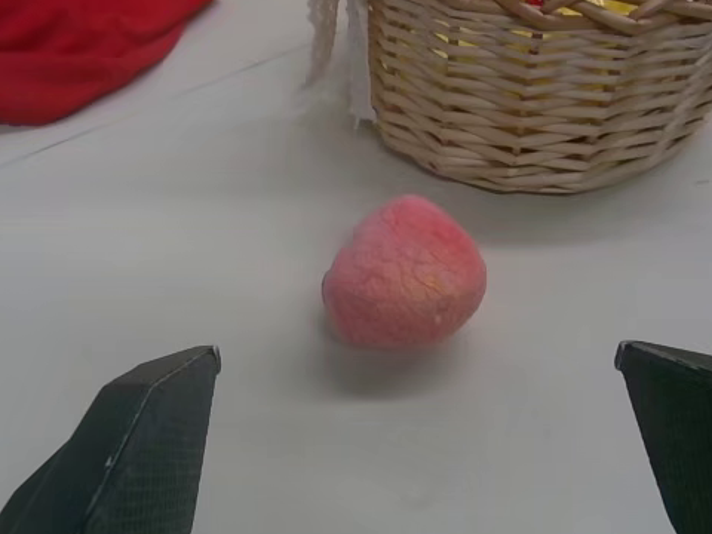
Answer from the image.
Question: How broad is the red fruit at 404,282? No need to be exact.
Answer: ~0.06 m

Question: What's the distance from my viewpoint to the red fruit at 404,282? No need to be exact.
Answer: ~0.20 m

